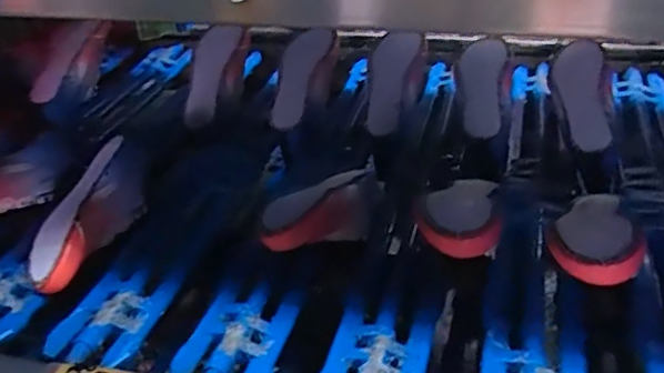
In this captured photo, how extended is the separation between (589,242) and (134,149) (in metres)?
0.559

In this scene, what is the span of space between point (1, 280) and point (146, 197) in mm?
185

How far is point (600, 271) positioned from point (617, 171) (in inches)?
12.98

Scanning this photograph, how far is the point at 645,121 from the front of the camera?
896 mm

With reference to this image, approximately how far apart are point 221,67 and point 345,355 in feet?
1.771

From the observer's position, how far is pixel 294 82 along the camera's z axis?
2.992 ft

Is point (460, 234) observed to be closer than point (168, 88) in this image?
Yes

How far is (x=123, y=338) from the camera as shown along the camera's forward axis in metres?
0.621

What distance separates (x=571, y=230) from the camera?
57.5cm

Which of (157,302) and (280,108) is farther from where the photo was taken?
(280,108)

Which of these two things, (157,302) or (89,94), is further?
(89,94)

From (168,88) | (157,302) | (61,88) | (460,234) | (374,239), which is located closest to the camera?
(460,234)

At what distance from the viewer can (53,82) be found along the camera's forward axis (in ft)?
3.261

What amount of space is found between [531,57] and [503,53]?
0.760 feet

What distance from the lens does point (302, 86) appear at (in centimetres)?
91.5

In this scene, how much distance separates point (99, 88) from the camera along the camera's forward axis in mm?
1064

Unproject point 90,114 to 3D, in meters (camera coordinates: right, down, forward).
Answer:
(-0.411, -0.122, 1.054)

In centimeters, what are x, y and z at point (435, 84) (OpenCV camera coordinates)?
(17.3, -16.9, 103.1)

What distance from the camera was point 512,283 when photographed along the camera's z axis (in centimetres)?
64.4

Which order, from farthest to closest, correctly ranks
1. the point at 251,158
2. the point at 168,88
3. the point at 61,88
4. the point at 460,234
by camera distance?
the point at 168,88, the point at 61,88, the point at 251,158, the point at 460,234

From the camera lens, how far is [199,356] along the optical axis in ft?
1.958

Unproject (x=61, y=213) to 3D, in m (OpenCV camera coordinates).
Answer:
(-0.313, 0.031, 0.717)

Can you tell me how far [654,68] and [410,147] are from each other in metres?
0.452
